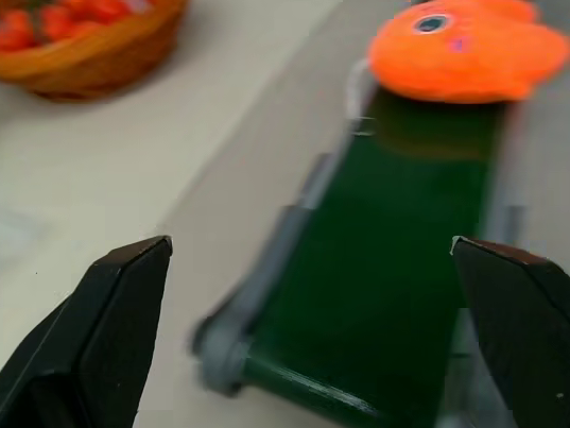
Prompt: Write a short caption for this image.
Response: Orange plush toy on a green conveyor belt

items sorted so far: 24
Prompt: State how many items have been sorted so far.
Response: 24 items

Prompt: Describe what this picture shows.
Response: Between two dark gripper fingers, a blurry view shows a small conveyor with a dark green belt, a bright orange plush toy with an eye at its far end, and a basket of red-orange items at the upper left.

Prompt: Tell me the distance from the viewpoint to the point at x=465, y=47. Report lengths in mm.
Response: 224

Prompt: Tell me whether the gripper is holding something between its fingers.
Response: No, nothing is held.

